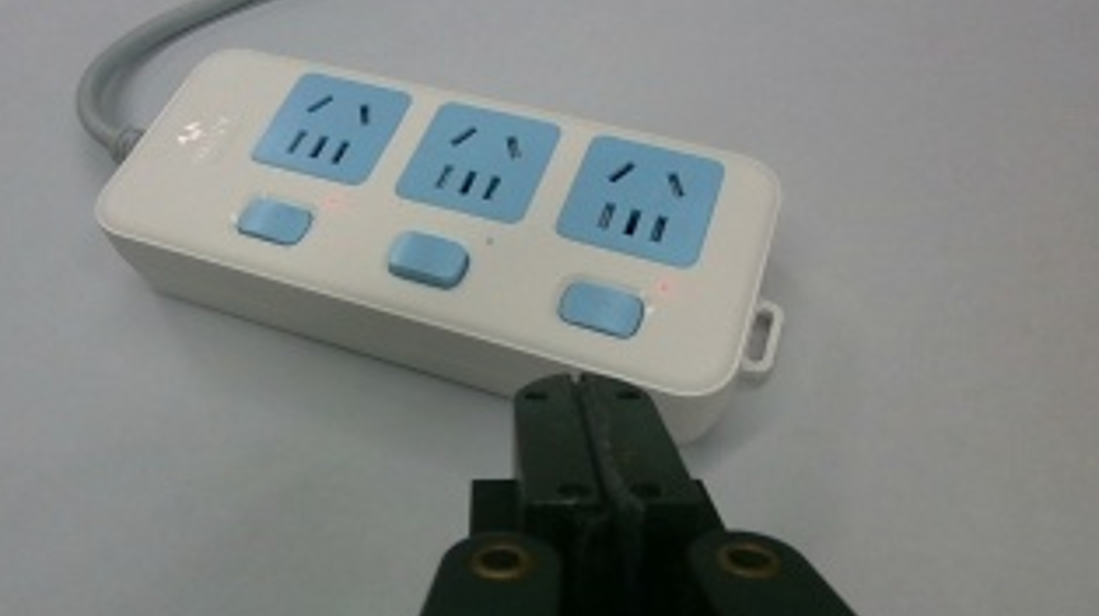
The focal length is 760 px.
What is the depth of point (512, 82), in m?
0.248
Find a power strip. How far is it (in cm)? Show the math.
Position in the image: (449, 211)
Opposite edges: (136, 148), (780, 314)
Apparent size = sqrt((780 - 136)**2 + (314 - 148)**2) = 665 px
Actual size ~ 17.5 cm
Distance from the camera = focal length * actual size / apparent size = 760 * 17.5 / 665 = 20.0 cm
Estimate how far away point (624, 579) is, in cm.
8.0
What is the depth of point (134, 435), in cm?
19.6
